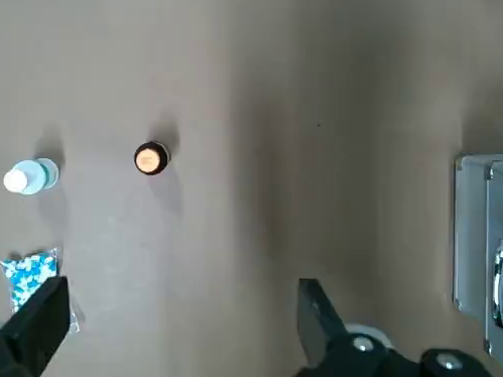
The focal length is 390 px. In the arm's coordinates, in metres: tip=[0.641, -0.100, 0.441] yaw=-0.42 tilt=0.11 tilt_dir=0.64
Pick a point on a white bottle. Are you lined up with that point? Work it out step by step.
White bottle: pixel (30, 176)
Going straight down, the gripper lands at: (190, 182)
Offset right in the image ≈ -0.207 m
Offset up in the image ≈ 0.016 m
Image right, in the arm's axes = (cos(yaw), sin(yaw)) = (cos(-0.42), sin(-0.42)) = (0.913, -0.408)
Image up, in the arm's axes = (-sin(yaw), cos(yaw)) = (0.408, 0.913)
Move = offset right × image right + offset up × image up = -0.207 × (0.913, -0.408) + 0.016 × (0.408, 0.913) = (-0.182, 0.099) m
New position = tip + move = (0.641, -0.100) + (-0.182, 0.099) = (0.459, -0.001) m
Distance to move = √((-0.182)² + 0.099²) = 0.207 m
Lined up (within 0.02 m)? 0.207 ≥ 0.02, so no
